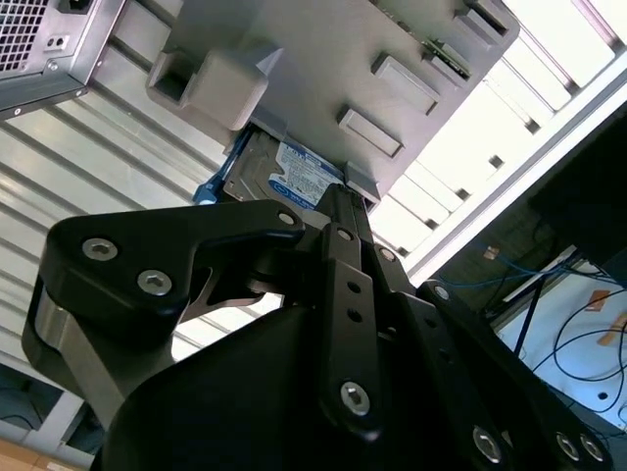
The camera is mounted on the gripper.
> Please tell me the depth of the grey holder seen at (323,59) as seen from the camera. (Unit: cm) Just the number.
29.5
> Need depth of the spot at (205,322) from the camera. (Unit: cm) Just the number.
43.4
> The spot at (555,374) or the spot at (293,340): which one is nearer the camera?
spot at (293,340)
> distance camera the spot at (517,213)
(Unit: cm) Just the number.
126.5
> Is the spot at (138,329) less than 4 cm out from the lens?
nope
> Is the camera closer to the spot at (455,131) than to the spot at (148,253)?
nope
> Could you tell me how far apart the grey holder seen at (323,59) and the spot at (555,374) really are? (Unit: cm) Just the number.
157.7
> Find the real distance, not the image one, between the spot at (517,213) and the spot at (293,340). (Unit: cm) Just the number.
136.7
